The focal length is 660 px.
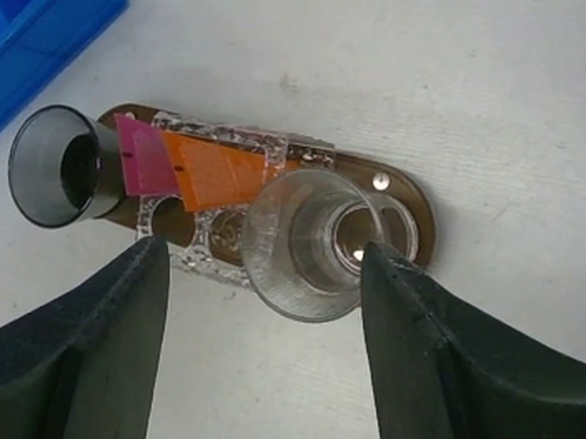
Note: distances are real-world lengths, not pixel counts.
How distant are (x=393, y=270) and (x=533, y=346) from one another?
3.6 cm

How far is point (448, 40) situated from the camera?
456mm

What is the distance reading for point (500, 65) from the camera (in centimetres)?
44.2

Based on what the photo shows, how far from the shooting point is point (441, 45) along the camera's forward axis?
0.458 metres

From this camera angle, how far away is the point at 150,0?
22.15 inches

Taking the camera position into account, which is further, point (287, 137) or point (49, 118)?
point (49, 118)

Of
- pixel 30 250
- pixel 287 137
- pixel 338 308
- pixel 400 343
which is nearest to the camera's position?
pixel 400 343

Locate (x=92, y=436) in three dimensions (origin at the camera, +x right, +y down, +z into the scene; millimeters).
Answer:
(-27, 29, 89)

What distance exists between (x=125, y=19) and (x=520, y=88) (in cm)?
34.4

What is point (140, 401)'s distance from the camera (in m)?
0.120

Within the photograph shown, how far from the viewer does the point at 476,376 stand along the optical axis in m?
0.074

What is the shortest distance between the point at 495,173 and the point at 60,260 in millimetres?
390

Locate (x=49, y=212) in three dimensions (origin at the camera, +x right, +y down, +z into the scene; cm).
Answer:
(-16.8, -0.5, 44.9)

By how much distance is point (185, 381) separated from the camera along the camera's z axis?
54.6 cm

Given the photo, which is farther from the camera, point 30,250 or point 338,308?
point 30,250

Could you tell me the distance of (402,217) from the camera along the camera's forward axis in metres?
0.423

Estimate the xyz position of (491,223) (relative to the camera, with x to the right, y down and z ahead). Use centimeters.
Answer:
(13.4, 0.2, 44.5)

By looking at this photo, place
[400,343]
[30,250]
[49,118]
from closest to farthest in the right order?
[400,343] → [49,118] → [30,250]

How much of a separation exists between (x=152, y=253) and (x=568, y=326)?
1.195 feet

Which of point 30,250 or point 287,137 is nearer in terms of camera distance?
point 287,137

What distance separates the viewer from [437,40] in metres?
0.460

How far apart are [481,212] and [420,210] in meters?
0.045

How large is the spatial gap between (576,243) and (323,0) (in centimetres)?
25.2
